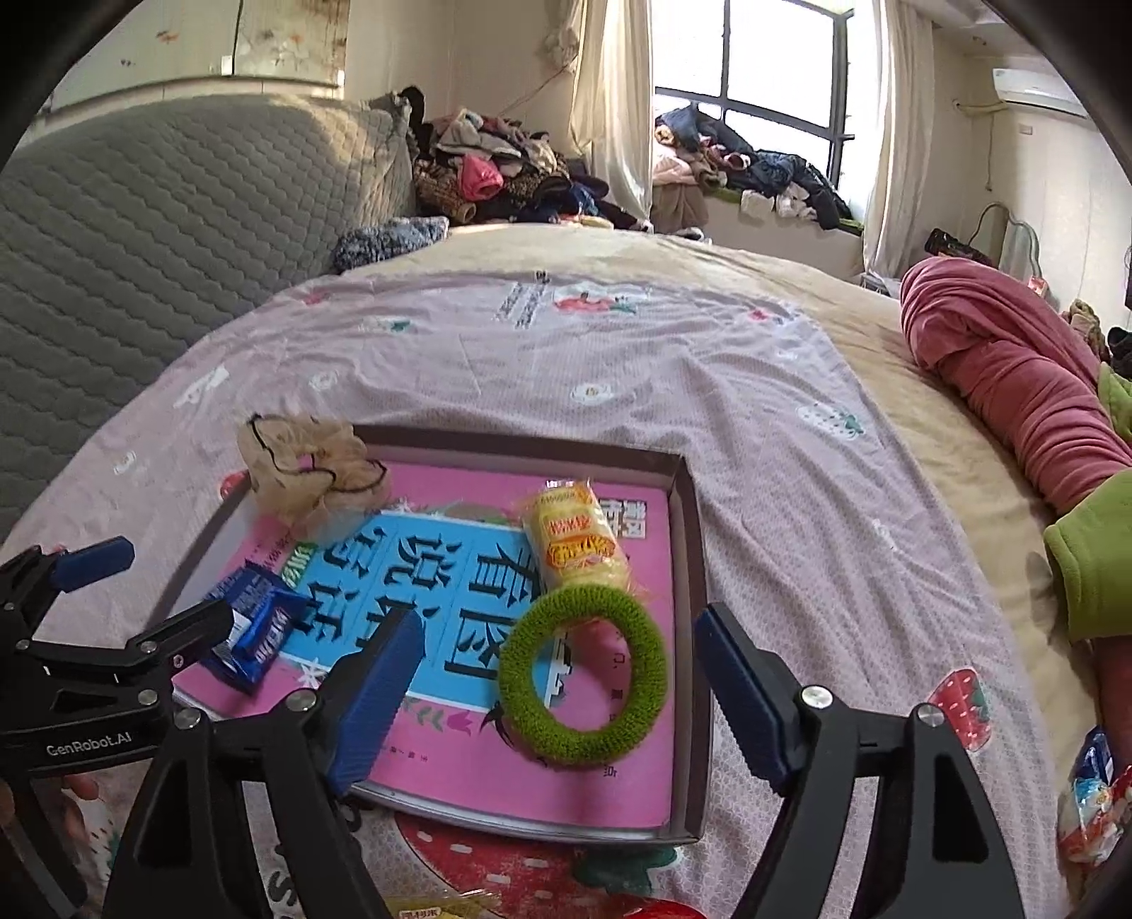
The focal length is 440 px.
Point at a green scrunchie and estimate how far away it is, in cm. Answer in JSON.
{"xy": [575, 604], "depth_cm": 18.1}
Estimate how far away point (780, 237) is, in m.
2.003
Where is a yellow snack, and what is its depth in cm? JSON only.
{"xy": [575, 547], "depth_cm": 21.9}
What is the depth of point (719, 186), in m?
1.894
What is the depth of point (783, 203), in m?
1.846
